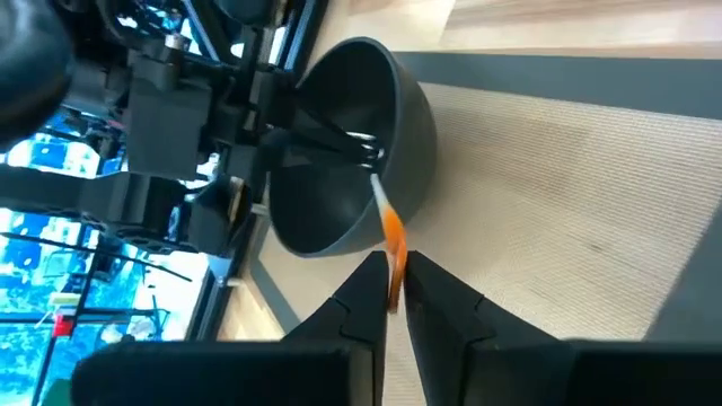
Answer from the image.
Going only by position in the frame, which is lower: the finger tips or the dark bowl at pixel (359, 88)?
The finger tips.

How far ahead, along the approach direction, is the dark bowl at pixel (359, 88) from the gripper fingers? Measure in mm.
201 mm.

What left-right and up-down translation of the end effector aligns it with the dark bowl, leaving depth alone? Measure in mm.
Left by 14 mm, up by 45 mm.

